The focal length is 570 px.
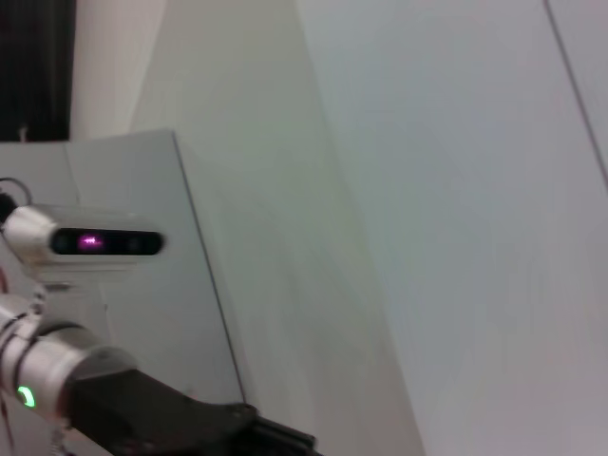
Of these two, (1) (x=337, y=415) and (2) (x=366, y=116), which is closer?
(2) (x=366, y=116)

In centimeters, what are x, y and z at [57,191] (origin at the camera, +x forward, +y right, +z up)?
(171.5, -74.8, 11.3)

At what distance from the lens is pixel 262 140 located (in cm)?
116.4

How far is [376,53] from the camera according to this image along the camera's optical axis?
28.02 inches

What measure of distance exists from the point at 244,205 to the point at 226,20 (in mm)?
401

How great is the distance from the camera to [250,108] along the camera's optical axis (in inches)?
46.52

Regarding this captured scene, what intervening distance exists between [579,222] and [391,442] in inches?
23.39

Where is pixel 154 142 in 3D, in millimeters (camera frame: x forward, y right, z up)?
(1729, -467, 262)

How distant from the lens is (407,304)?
77.2 cm

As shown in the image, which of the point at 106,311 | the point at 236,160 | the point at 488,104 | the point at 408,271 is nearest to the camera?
the point at 488,104

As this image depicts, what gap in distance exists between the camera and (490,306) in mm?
640

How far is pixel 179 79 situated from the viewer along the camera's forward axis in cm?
155.1

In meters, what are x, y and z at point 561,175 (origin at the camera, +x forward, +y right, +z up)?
(0.513, 0.222, 0.048)

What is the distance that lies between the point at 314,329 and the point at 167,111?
0.883 metres

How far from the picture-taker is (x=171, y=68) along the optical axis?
1.589 m

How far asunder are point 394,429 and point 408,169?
471 mm

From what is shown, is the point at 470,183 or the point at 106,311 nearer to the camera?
the point at 470,183

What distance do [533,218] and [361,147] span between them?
291 mm

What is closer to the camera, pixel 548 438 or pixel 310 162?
pixel 548 438

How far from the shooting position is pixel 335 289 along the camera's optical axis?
3.376 feet

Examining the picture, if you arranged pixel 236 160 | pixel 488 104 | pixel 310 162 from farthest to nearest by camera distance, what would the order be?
pixel 236 160, pixel 310 162, pixel 488 104

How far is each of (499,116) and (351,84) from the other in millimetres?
261

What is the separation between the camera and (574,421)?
57.1 centimetres
